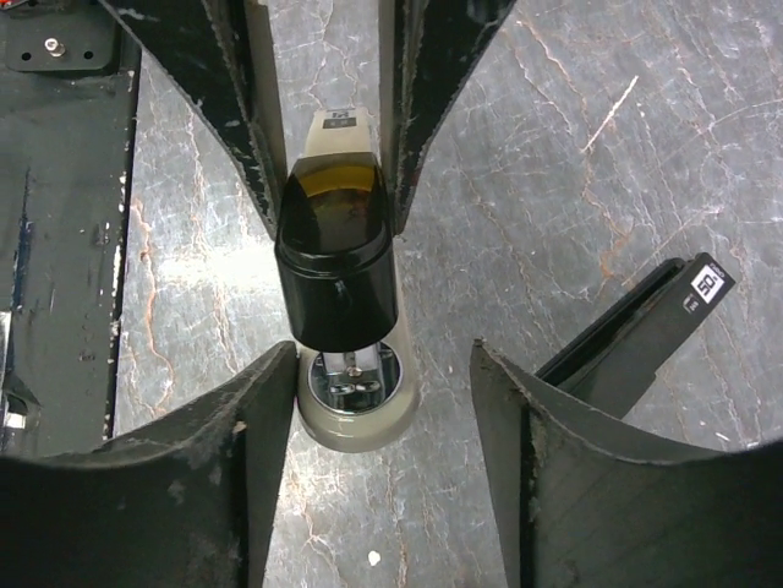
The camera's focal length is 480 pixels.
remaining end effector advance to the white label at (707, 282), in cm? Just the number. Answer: 8.3
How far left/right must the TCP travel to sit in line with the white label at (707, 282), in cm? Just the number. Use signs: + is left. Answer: -17.4
